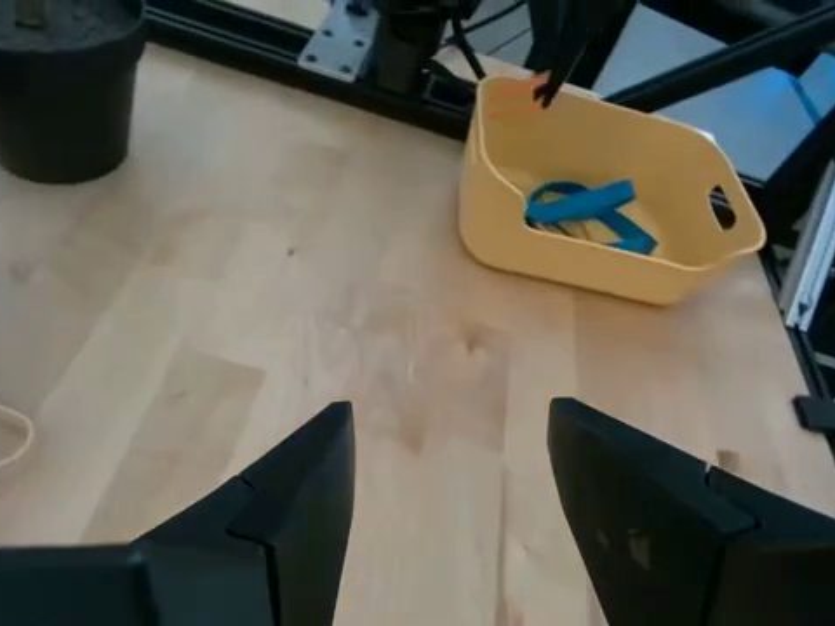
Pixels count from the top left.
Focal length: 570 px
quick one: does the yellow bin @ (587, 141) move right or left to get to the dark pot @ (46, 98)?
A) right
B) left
B
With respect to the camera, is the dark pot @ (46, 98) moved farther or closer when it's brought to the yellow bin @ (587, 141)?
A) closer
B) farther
B
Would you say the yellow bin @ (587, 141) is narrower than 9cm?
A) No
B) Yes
A
